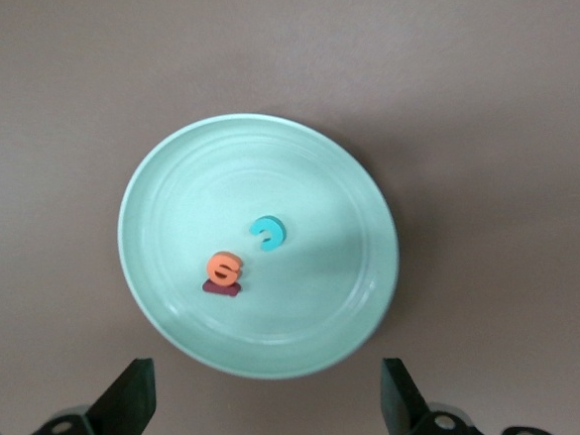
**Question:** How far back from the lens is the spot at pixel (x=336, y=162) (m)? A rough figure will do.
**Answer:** Somewhere near 0.25 meters.

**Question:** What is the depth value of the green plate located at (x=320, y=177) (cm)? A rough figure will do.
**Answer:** Somewhere near 26 centimeters.

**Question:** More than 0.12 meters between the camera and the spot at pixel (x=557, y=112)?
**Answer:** yes

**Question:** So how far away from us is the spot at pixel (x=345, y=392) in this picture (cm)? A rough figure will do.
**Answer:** 32 centimeters.

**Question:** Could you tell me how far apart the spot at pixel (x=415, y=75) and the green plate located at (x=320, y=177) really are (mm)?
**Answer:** ~88 millimeters

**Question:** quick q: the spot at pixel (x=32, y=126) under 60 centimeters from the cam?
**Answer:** yes

